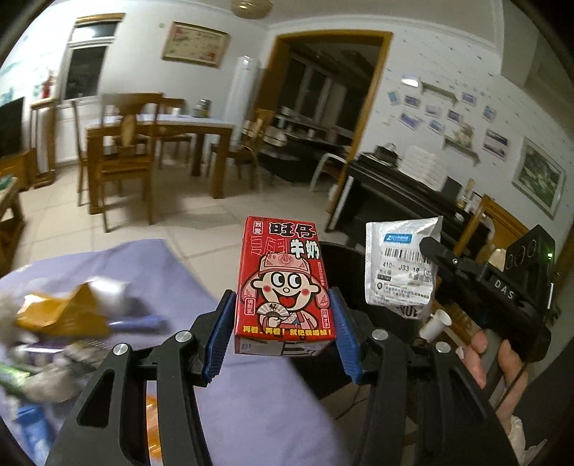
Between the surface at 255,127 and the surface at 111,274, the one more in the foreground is the surface at 111,274.
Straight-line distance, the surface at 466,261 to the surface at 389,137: 240 centimeters.
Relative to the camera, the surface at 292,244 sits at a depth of 13 centimeters.
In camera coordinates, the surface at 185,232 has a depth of 163 centimeters.
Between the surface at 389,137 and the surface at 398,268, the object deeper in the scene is the surface at 389,137.
